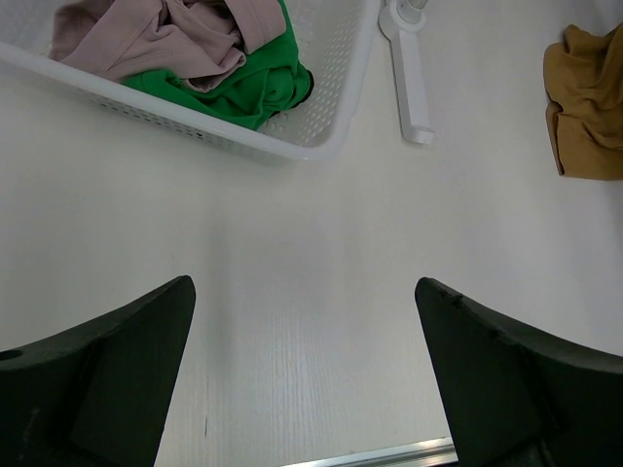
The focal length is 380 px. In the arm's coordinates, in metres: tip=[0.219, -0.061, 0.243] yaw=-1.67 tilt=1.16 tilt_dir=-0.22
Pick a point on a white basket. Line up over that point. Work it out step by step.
White basket: at (334, 29)
Spot straight below the gripper: (244, 320)
Gap right in the picture ≈ 0.078 m
Gap up in the picture ≈ 0.322 m
Picture right, in the arm's axes = (cos(yaw), sin(yaw)) = (cos(-1.67), sin(-1.67)) = (-0.099, -0.995)
Picture up, in the arm's axes = (-sin(yaw), cos(yaw)) = (0.995, -0.099)
Move = gap right × picture right + gap up × picture up = 0.078 × (-0.099, -0.995) + 0.322 × (0.995, -0.099) = (0.313, -0.109) m
New position = tip + move = (0.219, -0.061) + (0.313, -0.109) = (0.532, -0.170) m
Length of the move = √(0.313² + (-0.109)²) = 0.331 m
Lined up before moving (within 0.02 m)? 0.331 ≥ 0.02, so no
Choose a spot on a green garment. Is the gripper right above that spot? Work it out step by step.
Green garment: at (274, 83)
Spot straight below the gripper: (244, 320)
Gap right in the picture ≈ 0.007 m
Gap up in the picture ≈ 0.206 m
Picture right, in the arm's axes = (cos(yaw), sin(yaw)) = (cos(-1.67), sin(-1.67)) = (-0.099, -0.995)
Picture up, in the arm's axes = (-sin(yaw), cos(yaw)) = (0.995, -0.099)
Move = gap right × picture right + gap up × picture up = 0.007 × (-0.099, -0.995) + 0.206 × (0.995, -0.099) = (0.204, -0.027) m
New position = tip + move = (0.219, -0.061) + (0.204, -0.027) = (0.423, -0.088) m
Length of the move = √(0.204² + (-0.027)²) = 0.206 m
Lined up (within 0.02 m)? 0.206 ≥ 0.02, so no
